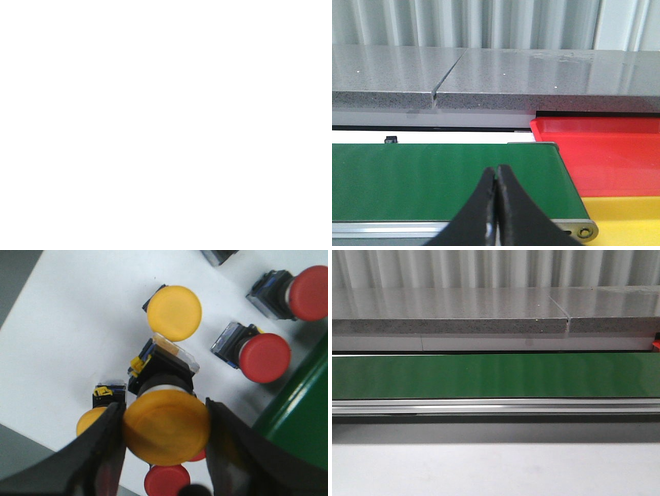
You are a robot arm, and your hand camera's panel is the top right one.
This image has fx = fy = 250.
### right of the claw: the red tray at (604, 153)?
Yes.

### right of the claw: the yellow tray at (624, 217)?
Yes.

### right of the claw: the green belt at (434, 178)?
No.

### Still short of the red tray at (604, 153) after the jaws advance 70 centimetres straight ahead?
No.

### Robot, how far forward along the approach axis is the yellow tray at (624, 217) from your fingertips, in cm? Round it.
Approx. 16 centimetres.

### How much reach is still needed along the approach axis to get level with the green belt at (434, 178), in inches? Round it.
Approx. 6 inches.

